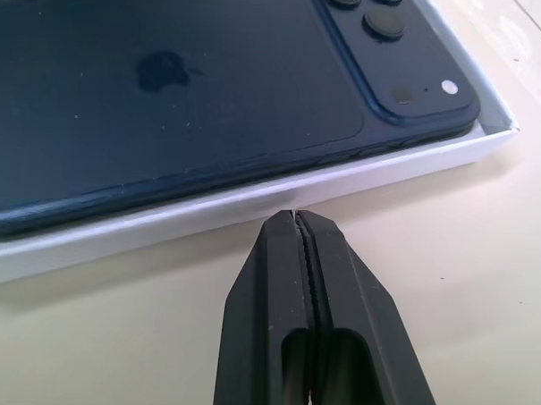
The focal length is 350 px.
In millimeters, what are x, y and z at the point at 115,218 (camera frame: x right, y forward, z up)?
(-37, 83, -4)

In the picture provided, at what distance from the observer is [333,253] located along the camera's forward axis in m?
0.072

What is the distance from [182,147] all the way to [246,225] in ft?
0.093

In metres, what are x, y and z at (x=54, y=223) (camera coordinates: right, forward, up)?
(-0.050, 0.080, -0.005)

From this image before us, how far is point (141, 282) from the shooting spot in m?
0.098

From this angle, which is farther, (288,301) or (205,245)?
(205,245)

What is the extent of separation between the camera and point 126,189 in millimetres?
82

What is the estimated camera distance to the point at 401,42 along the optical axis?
4.76 inches

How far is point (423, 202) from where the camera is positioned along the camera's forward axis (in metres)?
0.124

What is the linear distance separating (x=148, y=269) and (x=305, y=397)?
5.7 cm

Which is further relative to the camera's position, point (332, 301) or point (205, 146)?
point (205, 146)

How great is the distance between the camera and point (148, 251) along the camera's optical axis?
9.9 cm

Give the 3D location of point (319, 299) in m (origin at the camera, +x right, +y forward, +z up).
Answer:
(0.009, 0.064, -0.017)

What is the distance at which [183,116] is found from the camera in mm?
94

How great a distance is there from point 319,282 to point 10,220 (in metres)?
0.069

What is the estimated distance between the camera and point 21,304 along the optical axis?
91mm

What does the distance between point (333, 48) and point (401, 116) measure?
0.105 ft

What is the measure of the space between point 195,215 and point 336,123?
0.157 ft

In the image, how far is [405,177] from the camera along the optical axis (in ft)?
0.379

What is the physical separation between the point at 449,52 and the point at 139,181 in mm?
113
